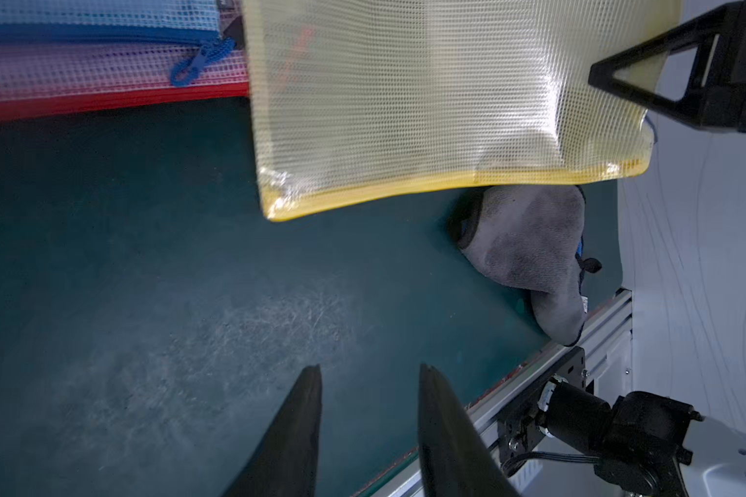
Sideways, where's the yellow bag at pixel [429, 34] compared to the fingertips? Tell me briefly.
3.4 centimetres right, more or less.
Sideways, where's the grey cloth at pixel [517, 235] compared to the fingertips? Tell me briefly.
14.4 centimetres right, more or less.
how far do the fingers have to go forward to get to the grey cloth
Tell me briefly.
Around 22.4 centimetres to go.
What's the camera depth reading for the yellow bag? Tell me briefly.
21.1 centimetres or so.
Self-check: in my camera frame, up or down to aim at the yellow bag? Answer in a sentence.
Head up to aim at the yellow bag.
